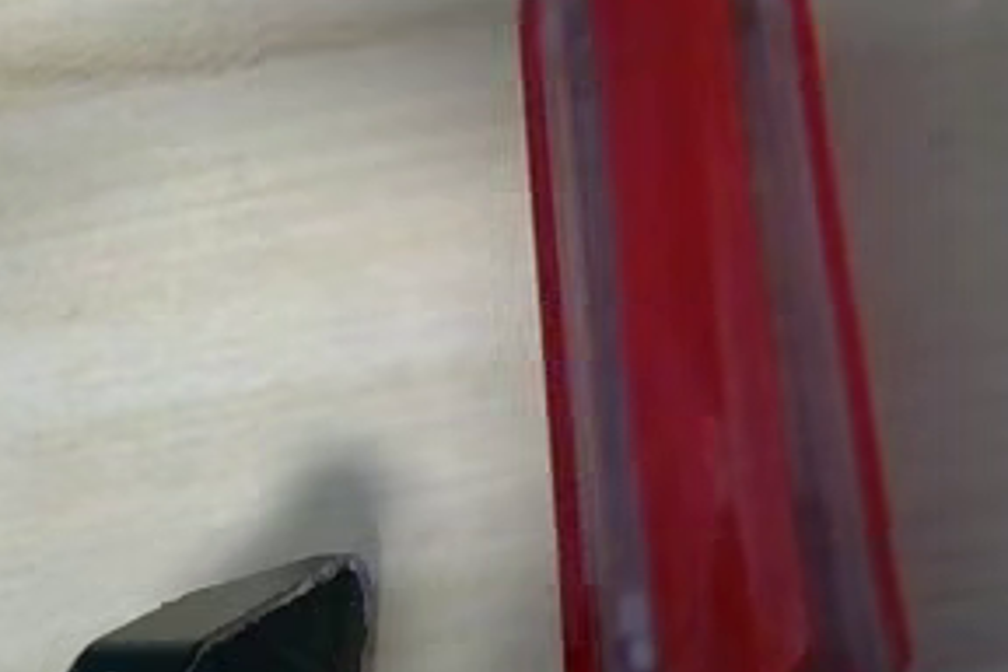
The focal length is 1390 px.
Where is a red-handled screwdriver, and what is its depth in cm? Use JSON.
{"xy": [715, 505], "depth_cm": 9.2}
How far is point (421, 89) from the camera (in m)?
0.123
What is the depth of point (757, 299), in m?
0.097
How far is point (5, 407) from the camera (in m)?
0.117
